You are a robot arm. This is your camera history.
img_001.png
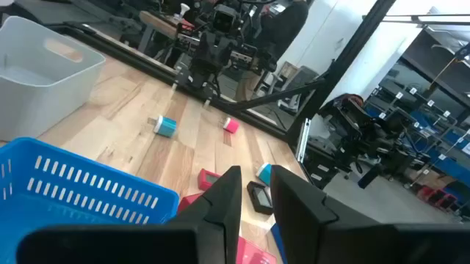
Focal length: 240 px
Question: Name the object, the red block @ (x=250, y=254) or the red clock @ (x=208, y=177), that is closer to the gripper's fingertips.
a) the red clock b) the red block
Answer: b)

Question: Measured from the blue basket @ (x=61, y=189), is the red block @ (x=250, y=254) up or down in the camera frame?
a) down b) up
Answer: a)

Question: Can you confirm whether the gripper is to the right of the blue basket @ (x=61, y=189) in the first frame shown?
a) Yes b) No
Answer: a)

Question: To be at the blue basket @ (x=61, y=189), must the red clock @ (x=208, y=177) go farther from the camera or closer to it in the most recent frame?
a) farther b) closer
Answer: b)

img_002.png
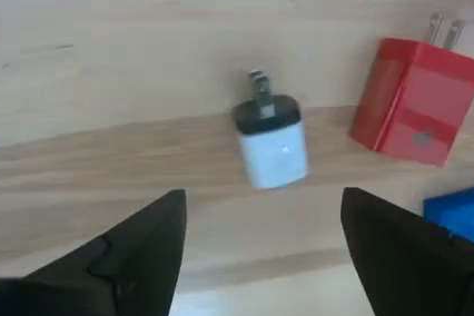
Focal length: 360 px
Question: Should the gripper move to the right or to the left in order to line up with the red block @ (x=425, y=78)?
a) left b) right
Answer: b)

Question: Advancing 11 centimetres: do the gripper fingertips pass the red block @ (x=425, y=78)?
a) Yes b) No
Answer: a)

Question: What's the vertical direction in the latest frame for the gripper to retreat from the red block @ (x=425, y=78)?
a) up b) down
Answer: b)

